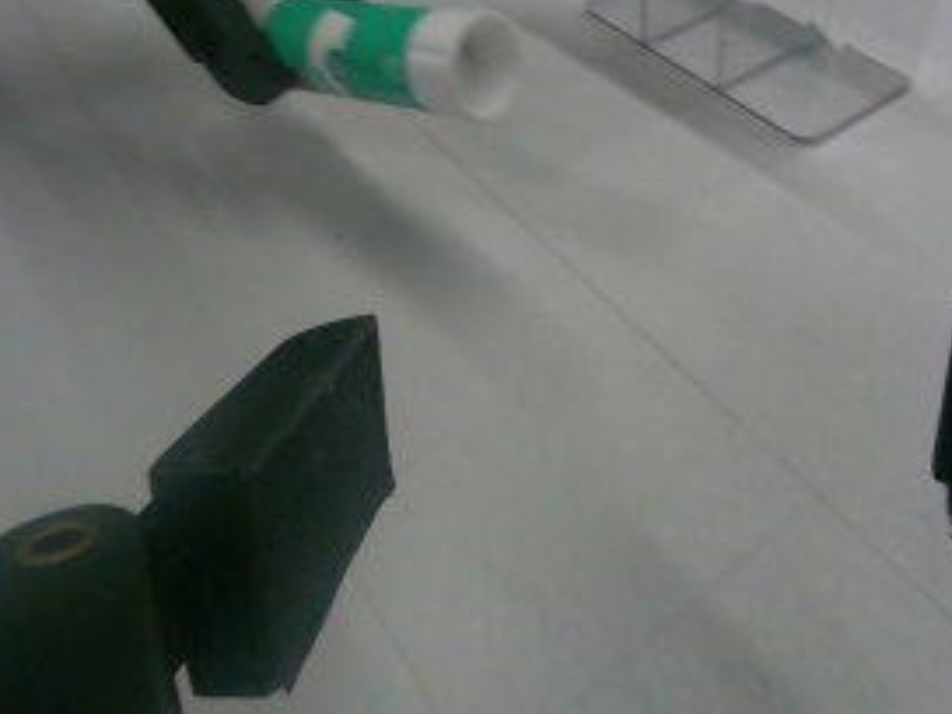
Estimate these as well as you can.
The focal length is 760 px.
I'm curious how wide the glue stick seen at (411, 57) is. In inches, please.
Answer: Roughly 0.9 in.
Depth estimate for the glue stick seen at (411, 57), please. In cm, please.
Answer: About 17.5 cm from the camera.
